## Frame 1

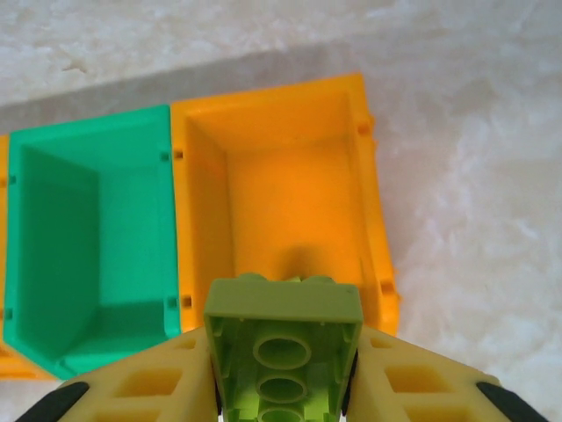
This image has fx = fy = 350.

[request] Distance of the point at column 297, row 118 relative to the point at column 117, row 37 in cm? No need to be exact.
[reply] 22
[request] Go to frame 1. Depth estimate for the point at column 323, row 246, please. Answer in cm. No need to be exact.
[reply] 27
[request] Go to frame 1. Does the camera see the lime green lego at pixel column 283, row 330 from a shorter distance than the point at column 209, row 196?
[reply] yes
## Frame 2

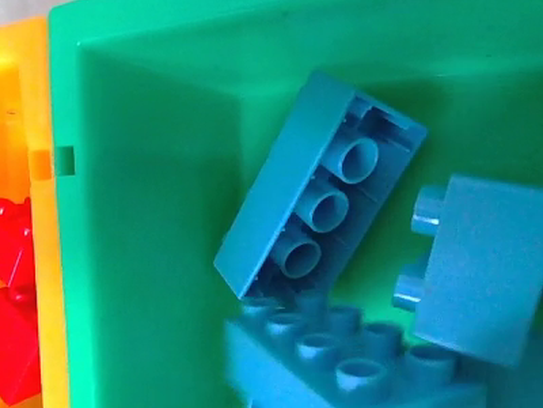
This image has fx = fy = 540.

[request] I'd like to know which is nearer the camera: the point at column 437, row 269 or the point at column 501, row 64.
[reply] point at column 437, row 269
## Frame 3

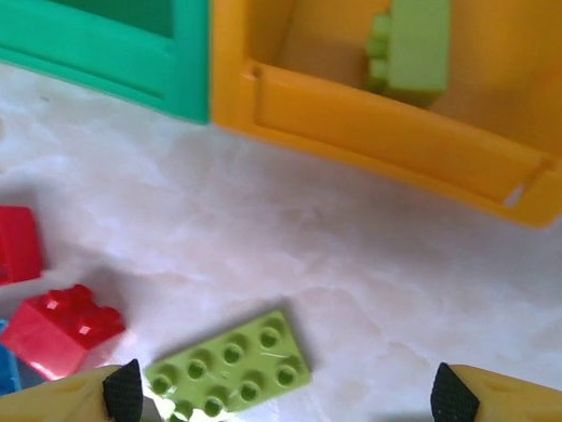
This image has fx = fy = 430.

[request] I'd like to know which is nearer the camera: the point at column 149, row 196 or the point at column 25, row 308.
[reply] point at column 25, row 308
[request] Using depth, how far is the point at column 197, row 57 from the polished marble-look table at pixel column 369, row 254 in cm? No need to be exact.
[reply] 10
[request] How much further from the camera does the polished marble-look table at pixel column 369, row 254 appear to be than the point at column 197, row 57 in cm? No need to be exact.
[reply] 4
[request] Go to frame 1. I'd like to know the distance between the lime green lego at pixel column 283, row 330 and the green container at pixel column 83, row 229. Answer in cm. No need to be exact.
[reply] 27
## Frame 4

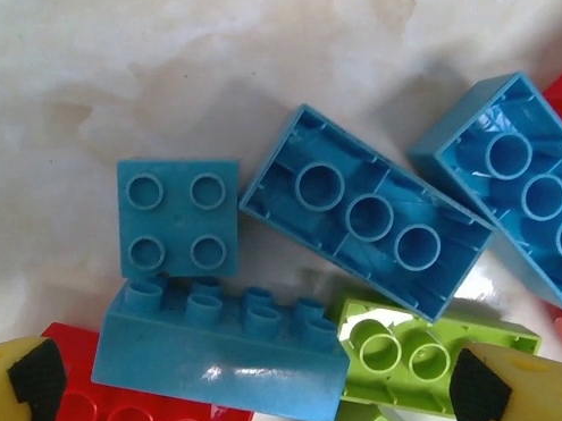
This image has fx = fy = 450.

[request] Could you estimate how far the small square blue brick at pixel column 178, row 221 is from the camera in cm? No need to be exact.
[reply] 12
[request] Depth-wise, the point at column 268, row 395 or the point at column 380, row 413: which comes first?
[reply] point at column 268, row 395
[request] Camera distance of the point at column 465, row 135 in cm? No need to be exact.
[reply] 13
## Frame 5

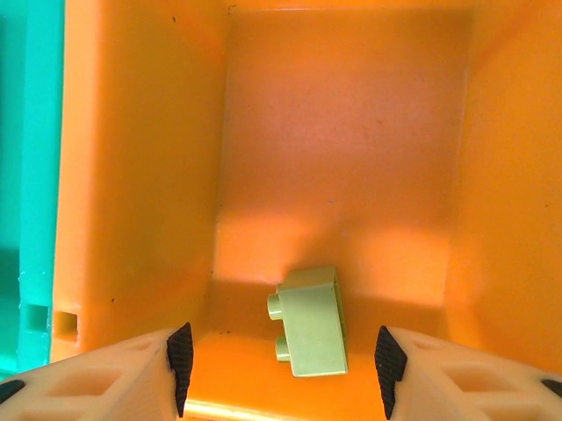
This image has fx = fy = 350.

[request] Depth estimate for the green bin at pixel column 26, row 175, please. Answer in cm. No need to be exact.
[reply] 8
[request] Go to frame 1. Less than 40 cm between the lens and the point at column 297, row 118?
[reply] yes
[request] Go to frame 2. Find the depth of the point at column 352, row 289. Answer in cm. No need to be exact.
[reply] 17
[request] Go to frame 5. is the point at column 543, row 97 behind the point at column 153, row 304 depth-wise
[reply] no
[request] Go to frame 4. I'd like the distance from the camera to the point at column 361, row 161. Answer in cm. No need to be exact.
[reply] 13
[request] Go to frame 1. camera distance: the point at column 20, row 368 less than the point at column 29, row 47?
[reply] yes
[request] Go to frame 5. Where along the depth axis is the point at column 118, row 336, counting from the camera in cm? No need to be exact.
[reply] 9
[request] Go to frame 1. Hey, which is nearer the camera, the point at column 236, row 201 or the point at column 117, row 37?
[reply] point at column 236, row 201
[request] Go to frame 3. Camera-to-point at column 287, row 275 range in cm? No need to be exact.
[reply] 18
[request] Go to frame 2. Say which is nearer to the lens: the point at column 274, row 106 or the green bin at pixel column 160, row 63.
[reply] green bin at pixel column 160, row 63
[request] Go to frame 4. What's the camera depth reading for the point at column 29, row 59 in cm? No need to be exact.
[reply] 12
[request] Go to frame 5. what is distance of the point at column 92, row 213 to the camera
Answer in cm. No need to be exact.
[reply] 8
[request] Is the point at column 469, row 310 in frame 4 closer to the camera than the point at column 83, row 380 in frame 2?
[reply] no
